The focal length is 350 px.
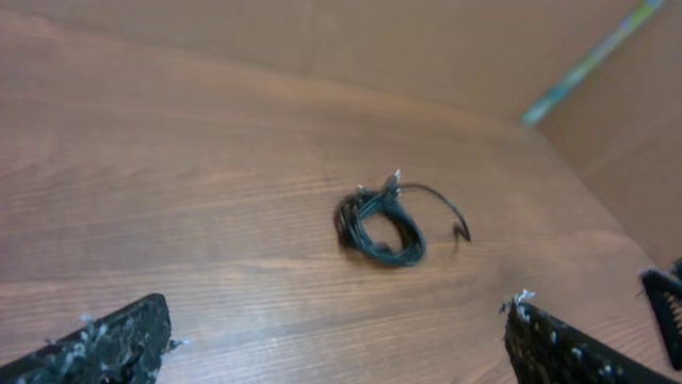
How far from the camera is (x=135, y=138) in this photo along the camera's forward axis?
393mm

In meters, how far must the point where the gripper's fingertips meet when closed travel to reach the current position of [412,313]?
0.341

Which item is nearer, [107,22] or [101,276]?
[101,276]

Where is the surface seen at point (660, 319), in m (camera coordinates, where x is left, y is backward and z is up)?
(-0.280, -0.302, -0.111)

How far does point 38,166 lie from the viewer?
0.326 m

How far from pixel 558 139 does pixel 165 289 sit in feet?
3.353

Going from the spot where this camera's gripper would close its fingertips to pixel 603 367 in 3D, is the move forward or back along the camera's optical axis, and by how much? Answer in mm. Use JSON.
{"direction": "back", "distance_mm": 34}

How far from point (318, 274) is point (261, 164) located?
0.535 feet

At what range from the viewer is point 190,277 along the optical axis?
322mm

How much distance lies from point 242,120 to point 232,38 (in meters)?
0.161

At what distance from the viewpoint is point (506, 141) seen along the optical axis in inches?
33.49

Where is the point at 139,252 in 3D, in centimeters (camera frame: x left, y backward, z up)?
(18.7, -31.7, -5.5)

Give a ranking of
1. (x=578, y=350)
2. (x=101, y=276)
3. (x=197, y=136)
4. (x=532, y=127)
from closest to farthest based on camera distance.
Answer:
(x=578, y=350), (x=101, y=276), (x=197, y=136), (x=532, y=127)

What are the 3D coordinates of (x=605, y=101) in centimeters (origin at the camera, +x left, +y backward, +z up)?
(-65.8, -85.5, 22.7)

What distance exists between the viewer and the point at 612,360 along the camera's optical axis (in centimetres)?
6.2

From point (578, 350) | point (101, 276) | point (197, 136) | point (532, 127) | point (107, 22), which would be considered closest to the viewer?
point (578, 350)

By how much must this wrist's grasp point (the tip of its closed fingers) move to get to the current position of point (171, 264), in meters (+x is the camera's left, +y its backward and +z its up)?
(0.159, -0.228, -0.033)

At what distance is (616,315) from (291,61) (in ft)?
2.344

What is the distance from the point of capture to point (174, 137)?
41.8 cm

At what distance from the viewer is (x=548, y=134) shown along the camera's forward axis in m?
0.975

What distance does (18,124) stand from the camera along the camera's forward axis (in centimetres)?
34.3

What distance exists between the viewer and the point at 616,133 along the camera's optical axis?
2.738ft

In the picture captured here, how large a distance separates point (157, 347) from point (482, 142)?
31.54 inches

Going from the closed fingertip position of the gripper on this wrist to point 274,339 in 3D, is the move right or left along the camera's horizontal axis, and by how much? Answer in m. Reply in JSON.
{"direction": "left", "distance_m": 0.062}

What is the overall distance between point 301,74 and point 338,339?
0.468 m

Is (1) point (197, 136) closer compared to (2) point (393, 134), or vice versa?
(1) point (197, 136)

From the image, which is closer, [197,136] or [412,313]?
[412,313]
